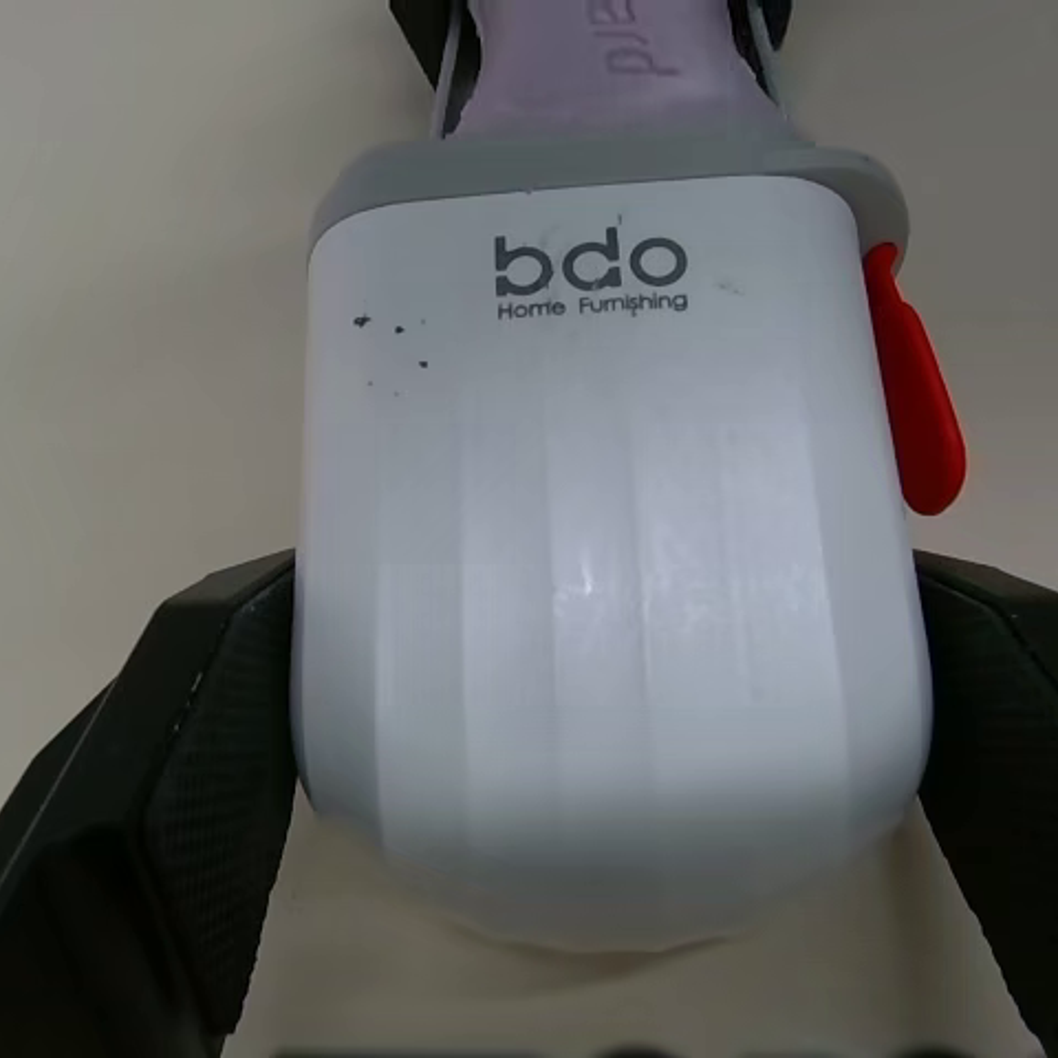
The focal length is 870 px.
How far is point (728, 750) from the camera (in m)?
0.068
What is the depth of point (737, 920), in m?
0.073
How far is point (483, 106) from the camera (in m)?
0.108
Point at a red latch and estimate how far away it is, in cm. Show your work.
Location: (929, 441)
Opposite edges: (892, 245), (941, 510)
Size in the image = √((941 - 892)² + (510 - 245)²) = 269 px
Real size ≈ 3.2 cm
Distance = focal length · real size / size in the image = 870 · 3.2 / 269 = 10.3 cm
